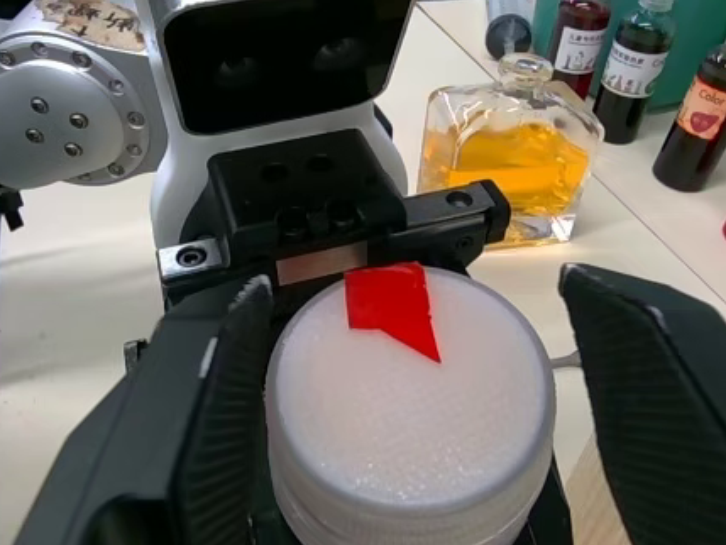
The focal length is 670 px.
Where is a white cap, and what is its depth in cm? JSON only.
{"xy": [412, 459], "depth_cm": 8.8}
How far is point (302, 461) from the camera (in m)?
0.088
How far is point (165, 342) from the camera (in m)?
0.081
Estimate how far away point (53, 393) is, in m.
0.308
